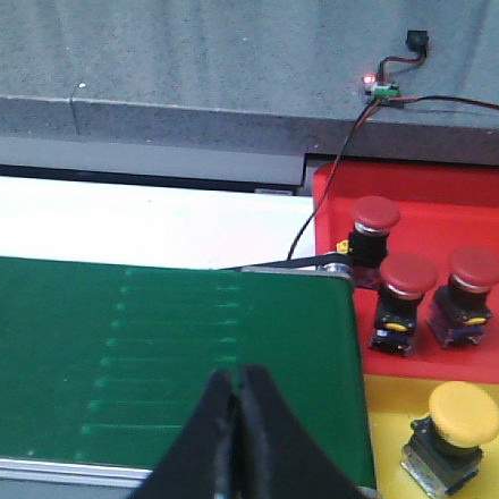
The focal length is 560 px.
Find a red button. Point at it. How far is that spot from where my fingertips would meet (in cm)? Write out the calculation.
Where the fingertips would meet: pixel (246, 412), depth ≈ 11.7 cm
Red button: pixel (375, 212), depth ≈ 42.9 cm
Ahead = object depth - fingertip depth = 42.9 - 11.7 = 31.2 cm
Right of the fingertips ≈ 10.7 cm
Down from the fingertips ≈ -6.8 cm
Straight-line distance = √(ahead² + right² + down²) = √(31.2² + 10.7² + (-6.8)²) = 33.7 cm
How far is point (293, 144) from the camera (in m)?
0.523
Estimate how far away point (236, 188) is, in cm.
58.5
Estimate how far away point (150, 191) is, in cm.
57.4
